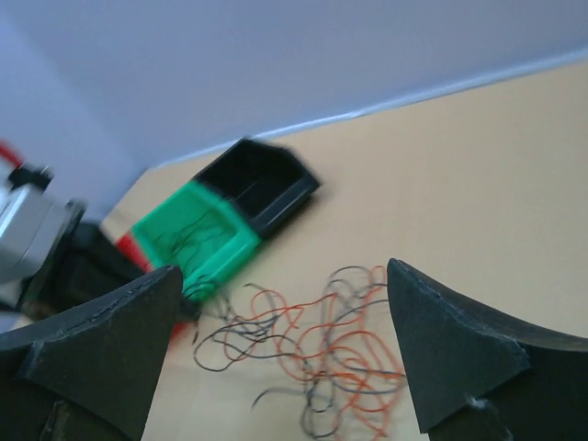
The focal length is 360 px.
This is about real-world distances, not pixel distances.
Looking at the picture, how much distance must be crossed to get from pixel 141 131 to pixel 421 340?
3.335ft

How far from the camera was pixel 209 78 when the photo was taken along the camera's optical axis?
2.509 feet

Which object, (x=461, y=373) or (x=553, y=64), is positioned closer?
(x=461, y=373)

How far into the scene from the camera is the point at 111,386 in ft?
0.300

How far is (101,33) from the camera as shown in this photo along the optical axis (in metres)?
0.769

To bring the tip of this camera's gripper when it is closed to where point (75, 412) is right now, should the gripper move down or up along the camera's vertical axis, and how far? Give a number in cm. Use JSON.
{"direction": "down", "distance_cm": 2.2}

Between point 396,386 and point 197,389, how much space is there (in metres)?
0.212

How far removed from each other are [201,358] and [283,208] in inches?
8.23

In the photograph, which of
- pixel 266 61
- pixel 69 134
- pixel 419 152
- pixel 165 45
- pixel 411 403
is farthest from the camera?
pixel 69 134

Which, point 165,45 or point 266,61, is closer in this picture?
point 266,61

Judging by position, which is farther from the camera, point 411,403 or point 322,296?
point 322,296

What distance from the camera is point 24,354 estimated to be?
0.208ft

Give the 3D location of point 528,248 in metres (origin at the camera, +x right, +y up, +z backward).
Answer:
(0.219, -0.024, -0.338)

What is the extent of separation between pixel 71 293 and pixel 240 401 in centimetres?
20.2

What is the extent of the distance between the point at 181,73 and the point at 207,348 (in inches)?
23.92

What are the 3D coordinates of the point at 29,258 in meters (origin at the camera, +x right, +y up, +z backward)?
(-0.142, -0.019, -0.192)

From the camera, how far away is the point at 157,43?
0.742 meters

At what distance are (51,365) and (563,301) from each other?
1.144 feet

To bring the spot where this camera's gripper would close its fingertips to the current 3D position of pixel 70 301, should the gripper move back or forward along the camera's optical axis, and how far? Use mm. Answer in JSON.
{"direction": "forward", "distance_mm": 85}

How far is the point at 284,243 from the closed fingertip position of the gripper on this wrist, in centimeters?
34.6

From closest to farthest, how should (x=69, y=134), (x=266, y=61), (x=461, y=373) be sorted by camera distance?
1. (x=461, y=373)
2. (x=266, y=61)
3. (x=69, y=134)

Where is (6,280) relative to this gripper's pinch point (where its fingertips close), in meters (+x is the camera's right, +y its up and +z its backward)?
(-0.172, -0.016, -0.071)

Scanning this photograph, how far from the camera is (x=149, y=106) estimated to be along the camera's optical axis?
0.888m

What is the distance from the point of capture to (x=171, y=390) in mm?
400

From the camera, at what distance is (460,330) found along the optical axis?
82 millimetres

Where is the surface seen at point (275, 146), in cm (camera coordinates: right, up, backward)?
(-3.2, 11.9, -56.5)

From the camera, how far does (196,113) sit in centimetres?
85.4
